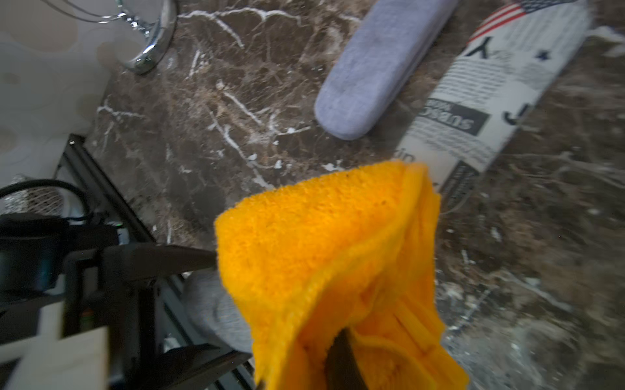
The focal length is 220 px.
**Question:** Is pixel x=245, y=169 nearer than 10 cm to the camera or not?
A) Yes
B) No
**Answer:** B) No

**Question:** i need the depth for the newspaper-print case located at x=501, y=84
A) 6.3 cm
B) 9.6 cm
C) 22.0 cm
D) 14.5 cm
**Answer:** D) 14.5 cm

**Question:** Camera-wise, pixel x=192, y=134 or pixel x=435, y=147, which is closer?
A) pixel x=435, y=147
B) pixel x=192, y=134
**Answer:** A) pixel x=435, y=147

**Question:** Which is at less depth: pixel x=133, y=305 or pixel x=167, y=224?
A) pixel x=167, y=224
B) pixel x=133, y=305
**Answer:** B) pixel x=133, y=305

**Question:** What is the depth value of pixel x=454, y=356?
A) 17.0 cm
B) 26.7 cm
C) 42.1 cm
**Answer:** A) 17.0 cm

